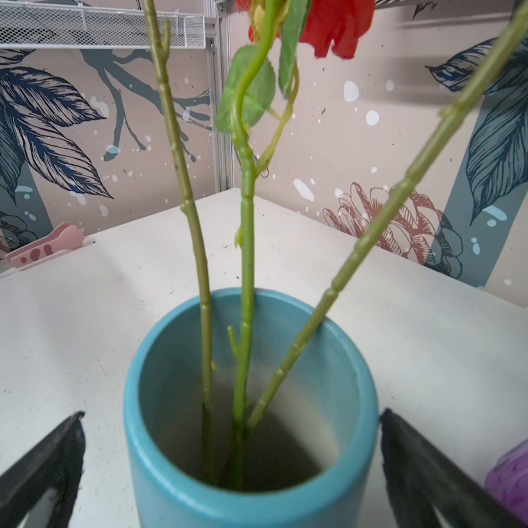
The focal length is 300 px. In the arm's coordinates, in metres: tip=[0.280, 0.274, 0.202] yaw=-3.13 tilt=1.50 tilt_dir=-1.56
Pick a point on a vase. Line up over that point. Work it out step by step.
Vase: pixel (169, 480)
Going straight down, the gripper lands: below the picture
Error right in the picture ≈ -0.012 m
Error up in the picture ≈ -0.024 m (measured parallel to the ground, though from here the point appears above the landing spot)
Picture right, in the arm's axes = (cos(yaw), sin(yaw)) = (cos(-3.13), sin(-3.13)) = (-1.000, -0.012)
Picture up, in the arm's axes = (-sin(yaw), cos(yaw)) = (0.012, -1.000)
Move = error right × picture right + error up × picture up = -0.012 × (-1.000, -0.012) + (-0.024) × (0.012, -1.000) = (0.012, 0.024) m
Target = tip + move = (0.280, 0.274) + (0.012, 0.024) = (0.292, 0.298) m
Length of the move = √(0.012² + 0.024²) = 0.027 m
Lined up before the move (within 0.02 m)? 0.027 ≥ 0.02, so no
